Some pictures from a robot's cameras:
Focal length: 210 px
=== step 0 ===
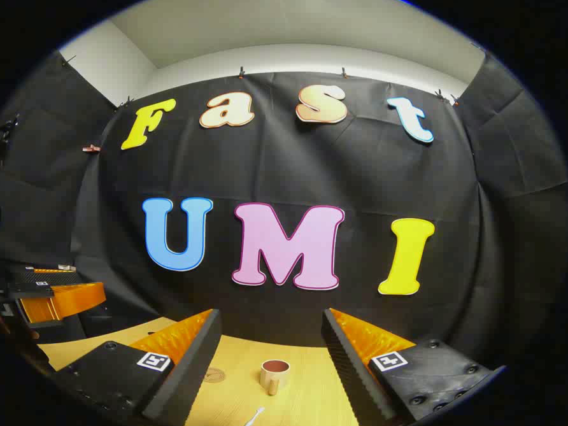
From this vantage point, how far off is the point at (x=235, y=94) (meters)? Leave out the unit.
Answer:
0.742
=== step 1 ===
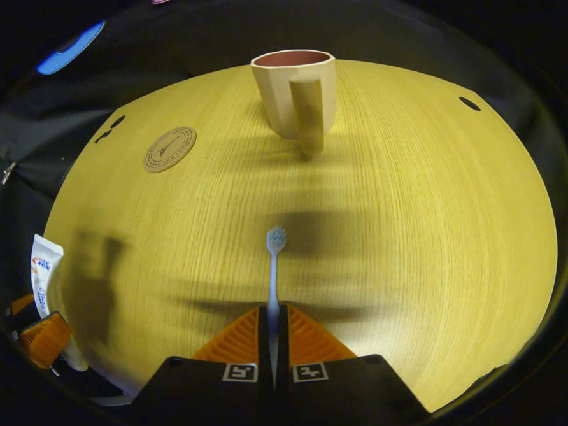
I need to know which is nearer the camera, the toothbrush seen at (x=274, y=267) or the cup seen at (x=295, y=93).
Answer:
cup
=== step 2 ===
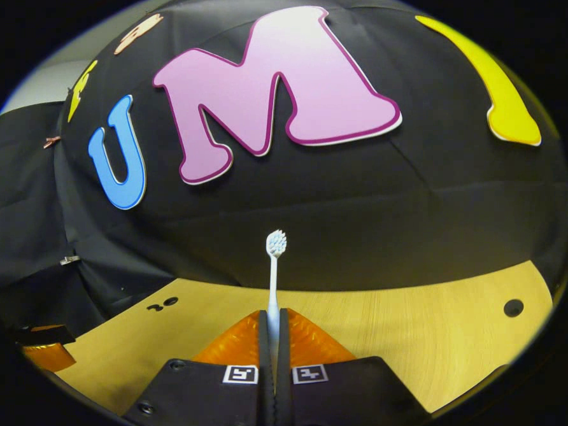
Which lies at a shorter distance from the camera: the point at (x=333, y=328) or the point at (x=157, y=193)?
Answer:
point at (x=333, y=328)
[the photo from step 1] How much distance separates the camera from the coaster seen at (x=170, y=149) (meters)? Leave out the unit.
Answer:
0.245
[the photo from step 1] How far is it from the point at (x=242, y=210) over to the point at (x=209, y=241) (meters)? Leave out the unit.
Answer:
0.044
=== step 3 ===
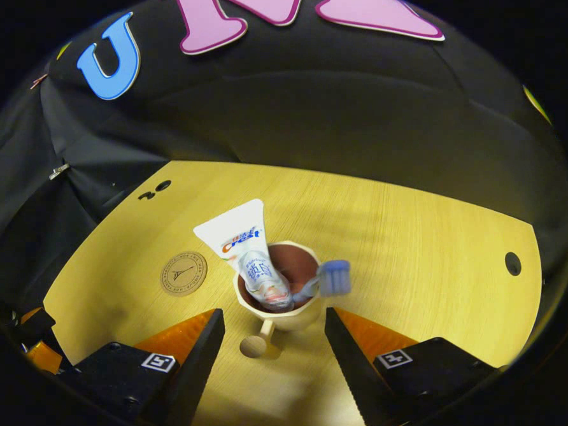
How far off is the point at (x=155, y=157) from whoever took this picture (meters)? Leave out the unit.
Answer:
0.594
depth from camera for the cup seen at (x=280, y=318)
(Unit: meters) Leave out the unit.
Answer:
0.139
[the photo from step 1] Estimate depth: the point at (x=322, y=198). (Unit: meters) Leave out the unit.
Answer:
0.179
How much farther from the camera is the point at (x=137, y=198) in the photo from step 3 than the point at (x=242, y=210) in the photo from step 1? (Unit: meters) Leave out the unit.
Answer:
0.330
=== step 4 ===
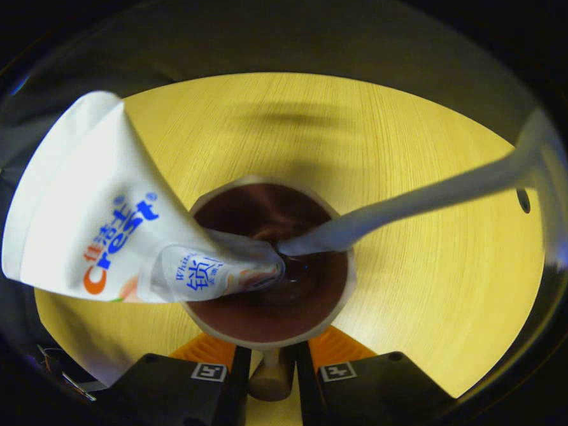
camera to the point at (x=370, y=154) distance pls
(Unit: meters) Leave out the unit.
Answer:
0.198
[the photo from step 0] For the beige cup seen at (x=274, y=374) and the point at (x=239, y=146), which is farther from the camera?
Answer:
point at (x=239, y=146)
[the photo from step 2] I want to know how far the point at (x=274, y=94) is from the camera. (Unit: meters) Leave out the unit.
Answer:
0.232
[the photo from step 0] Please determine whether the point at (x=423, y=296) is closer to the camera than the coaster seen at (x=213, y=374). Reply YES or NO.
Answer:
NO.
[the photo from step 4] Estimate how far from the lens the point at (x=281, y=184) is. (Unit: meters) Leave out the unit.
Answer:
0.092
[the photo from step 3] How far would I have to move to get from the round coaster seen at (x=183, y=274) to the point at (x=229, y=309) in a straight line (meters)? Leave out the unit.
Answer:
0.110
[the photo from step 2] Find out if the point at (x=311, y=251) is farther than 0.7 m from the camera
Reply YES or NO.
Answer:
NO.
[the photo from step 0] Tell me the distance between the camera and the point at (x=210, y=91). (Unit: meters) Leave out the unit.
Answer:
0.733
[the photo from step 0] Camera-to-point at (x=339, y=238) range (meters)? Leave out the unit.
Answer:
0.636
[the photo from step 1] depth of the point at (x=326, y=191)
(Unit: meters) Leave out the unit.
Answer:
0.181
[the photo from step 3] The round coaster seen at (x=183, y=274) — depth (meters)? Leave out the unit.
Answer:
0.290
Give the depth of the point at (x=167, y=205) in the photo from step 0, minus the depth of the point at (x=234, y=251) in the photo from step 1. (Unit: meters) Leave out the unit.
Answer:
0.503
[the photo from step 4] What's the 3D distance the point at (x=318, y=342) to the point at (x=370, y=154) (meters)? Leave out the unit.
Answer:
0.200
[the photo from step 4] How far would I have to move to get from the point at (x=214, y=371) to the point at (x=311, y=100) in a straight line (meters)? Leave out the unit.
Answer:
0.302
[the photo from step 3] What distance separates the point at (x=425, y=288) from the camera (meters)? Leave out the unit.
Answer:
0.206
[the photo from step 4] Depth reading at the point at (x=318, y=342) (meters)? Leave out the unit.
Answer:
0.086
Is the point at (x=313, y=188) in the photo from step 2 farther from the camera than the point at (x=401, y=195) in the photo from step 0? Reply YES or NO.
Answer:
NO.
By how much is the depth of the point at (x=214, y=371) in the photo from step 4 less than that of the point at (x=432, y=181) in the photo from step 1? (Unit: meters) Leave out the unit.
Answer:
0.116
